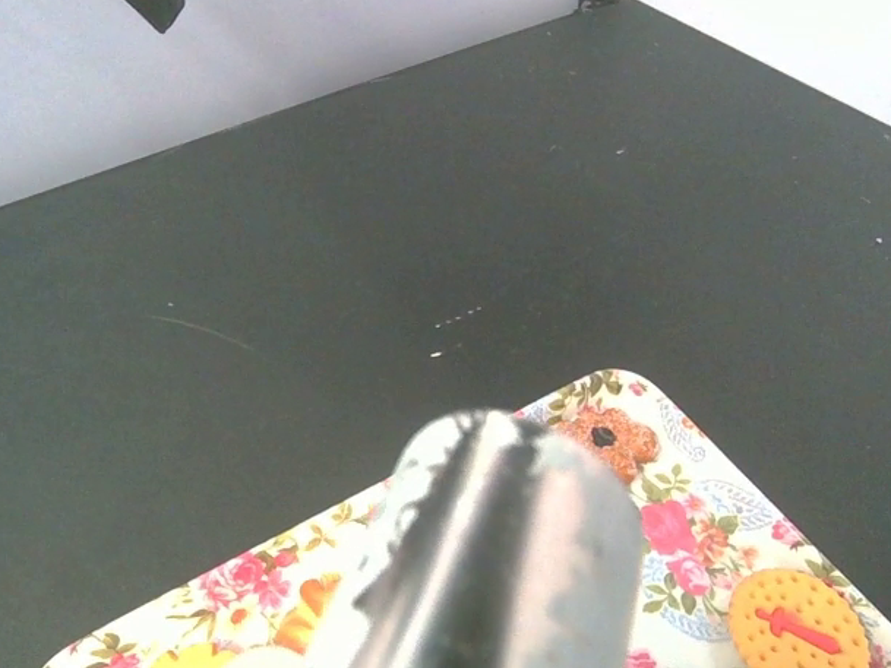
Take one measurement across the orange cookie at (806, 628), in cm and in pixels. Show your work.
Actual size ≈ 4.9 cm
Endpoints: (729, 628), (862, 628)
Size in pixels = 862 - 729 = 133 px
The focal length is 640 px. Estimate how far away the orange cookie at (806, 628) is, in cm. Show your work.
Distance = focal length · actual size / size in pixels = 640 · 4.9 / 133 = 23.6 cm
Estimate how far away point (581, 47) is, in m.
0.562
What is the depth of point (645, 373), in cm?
33.1
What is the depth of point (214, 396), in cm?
33.2
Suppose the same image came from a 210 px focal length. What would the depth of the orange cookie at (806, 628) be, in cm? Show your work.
Distance = focal length · actual size / size in pixels = 210 · 4.9 / 133 = 7.7 cm
